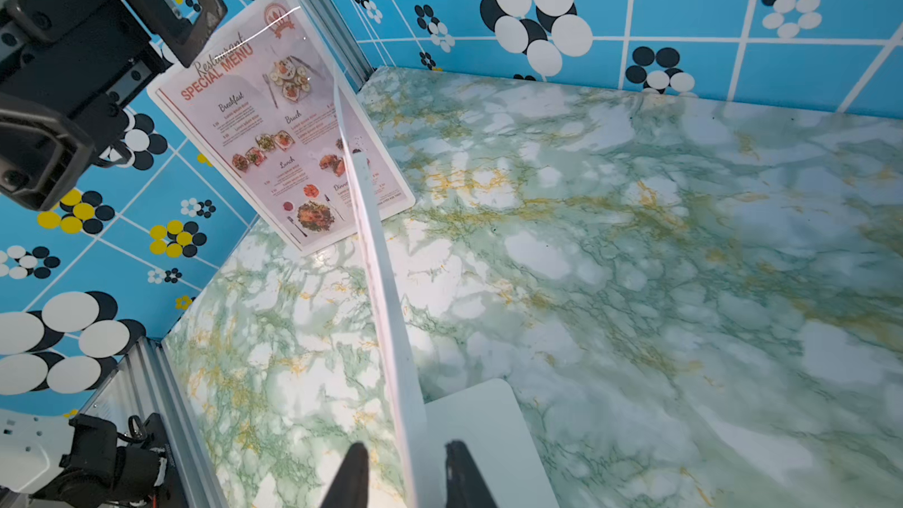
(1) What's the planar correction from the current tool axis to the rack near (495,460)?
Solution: Shift 9.0 cm to the right and 23.4 cm down.
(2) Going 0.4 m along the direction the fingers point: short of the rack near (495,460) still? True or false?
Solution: false
